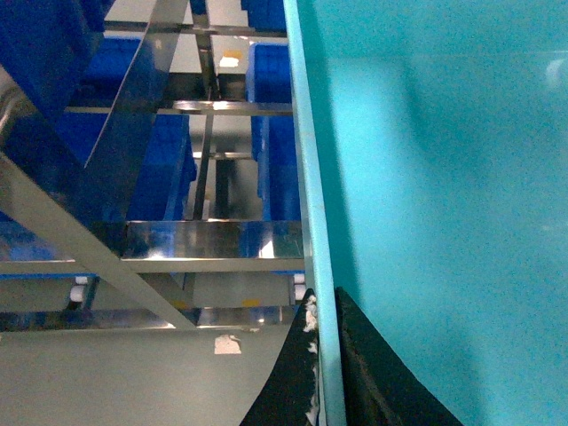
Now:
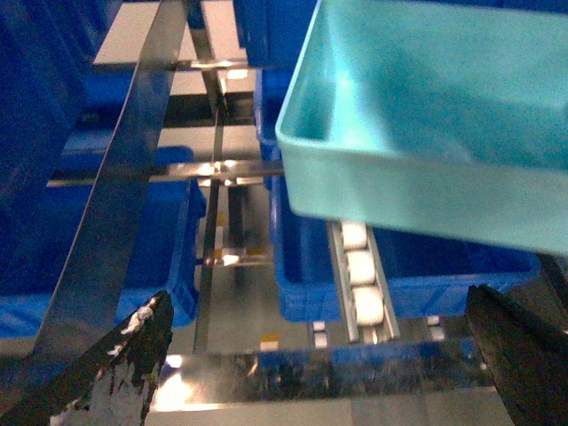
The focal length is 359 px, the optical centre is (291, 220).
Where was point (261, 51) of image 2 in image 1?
[261, 15]
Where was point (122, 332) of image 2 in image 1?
on the gripper
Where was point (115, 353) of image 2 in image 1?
on the gripper
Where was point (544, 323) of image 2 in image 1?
on the gripper
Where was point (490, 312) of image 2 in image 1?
on the gripper
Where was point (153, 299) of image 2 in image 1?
on the gripper
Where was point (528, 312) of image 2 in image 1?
on the gripper
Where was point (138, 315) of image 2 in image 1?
on the gripper
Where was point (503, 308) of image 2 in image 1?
on the gripper
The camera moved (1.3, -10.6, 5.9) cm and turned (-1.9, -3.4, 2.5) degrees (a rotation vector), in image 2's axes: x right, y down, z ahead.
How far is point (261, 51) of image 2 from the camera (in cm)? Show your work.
Same point in image 1: (261, 15)
Lens distortion: small
Without the rotation = (261, 15) rotated by (1.9, 3.4, -2.5) degrees = (273, 1)
Parallax in y = 1 - 51 = -50 px
Pixels from centre = 1 - 220 = -219 px
Depth = (focal length * move down - pixels from centre * move ahead) / parallax = (359 * (-10.6) - (-219) * 5.9) / (-50) = (-3805.4 - (-1292.1)) / (-50) = -2513.3 / (-50) = 50.3 cm
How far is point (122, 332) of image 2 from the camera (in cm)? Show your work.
Same point in image 1: it moves with the camera, so can't triangulate
Estimated depth ~ 7.8 cm
